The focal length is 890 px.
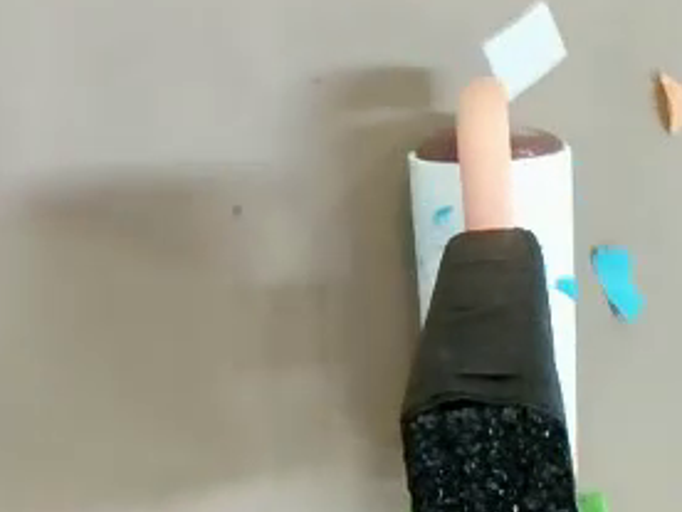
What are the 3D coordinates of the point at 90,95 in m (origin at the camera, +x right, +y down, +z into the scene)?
(-0.059, -0.038, 0.203)

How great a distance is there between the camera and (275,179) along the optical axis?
0.232 m

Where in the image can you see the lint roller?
(532, 216)

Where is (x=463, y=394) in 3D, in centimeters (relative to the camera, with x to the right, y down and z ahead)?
(1.4, 1.5, 9.8)

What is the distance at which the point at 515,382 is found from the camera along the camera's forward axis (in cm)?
10.0

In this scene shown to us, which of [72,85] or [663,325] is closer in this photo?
[72,85]

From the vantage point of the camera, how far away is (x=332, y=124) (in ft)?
0.782

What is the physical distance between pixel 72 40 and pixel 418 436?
0.143 metres

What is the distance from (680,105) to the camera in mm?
312

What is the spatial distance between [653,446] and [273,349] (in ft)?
0.596

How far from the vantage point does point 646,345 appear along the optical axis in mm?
324

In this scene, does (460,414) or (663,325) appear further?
(663,325)

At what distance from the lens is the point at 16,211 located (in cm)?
19.8

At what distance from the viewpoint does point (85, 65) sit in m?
0.201

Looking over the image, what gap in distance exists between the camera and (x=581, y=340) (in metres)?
0.304

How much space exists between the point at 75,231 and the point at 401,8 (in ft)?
0.352

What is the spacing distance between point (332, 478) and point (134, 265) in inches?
3.48

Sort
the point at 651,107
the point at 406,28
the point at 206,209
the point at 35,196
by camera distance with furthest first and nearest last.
the point at 651,107 → the point at 406,28 → the point at 206,209 → the point at 35,196
